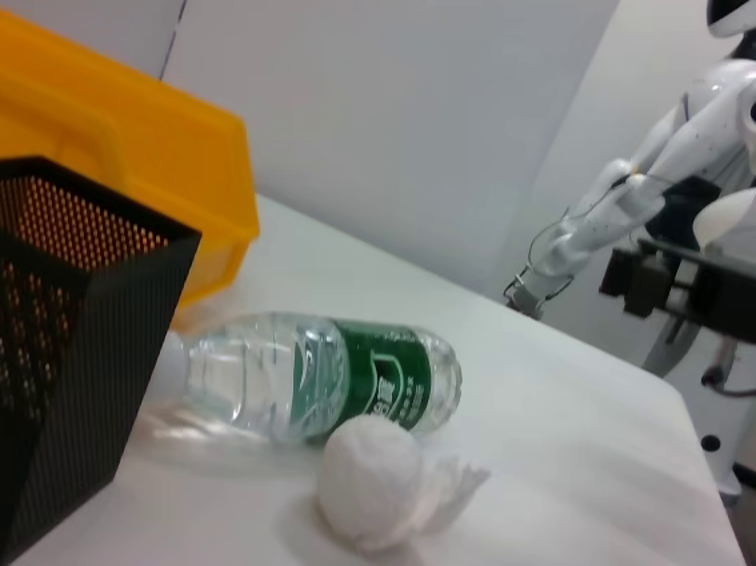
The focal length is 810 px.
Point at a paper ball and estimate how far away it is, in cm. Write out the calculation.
Pixel: (374, 478)
Endpoints: (321, 456), (438, 518)
Size in pixels = √((438 − 321)² + (518 − 456)²) = 132 px
Actual size ≈ 5.5 cm
Depth = focal length × actual size ÷ size in pixels = 810 × 5.5 ÷ 132 = 33.8 cm
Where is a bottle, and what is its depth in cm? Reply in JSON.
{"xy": [328, 373], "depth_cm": 38.3}
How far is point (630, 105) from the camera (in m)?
2.559
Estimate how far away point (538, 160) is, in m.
0.823
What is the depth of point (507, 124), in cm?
81.8
